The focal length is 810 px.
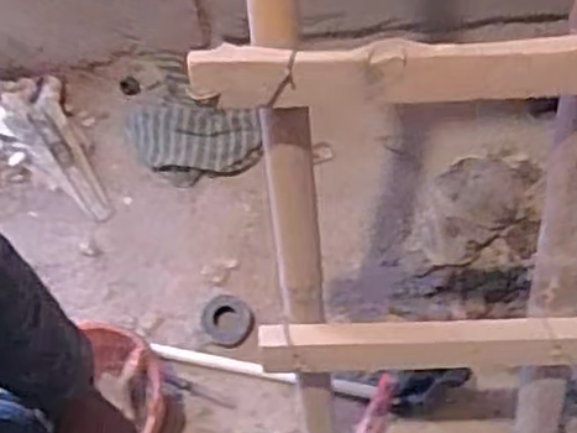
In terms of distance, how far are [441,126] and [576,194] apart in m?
0.820

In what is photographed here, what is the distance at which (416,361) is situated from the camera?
1024mm

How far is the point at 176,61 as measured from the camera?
1.794 meters

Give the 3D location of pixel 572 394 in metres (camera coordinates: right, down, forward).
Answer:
(0.505, 0.314, 1.374)

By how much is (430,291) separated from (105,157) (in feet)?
2.378

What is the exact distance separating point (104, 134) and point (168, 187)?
0.229m

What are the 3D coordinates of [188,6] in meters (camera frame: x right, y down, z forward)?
(-0.197, -0.429, 1.712)

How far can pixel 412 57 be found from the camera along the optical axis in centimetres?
74.8

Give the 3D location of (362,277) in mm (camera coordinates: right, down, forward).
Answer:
(149, 119, 1558)

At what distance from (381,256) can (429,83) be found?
82.9 cm

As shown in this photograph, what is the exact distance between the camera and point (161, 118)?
1701 millimetres

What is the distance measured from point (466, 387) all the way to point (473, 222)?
31.6cm

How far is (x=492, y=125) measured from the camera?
1.673 meters

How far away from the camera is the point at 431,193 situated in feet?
5.081

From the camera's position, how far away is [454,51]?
2.459 ft

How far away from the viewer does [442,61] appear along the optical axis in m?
0.746

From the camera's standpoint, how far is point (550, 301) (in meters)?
1.007
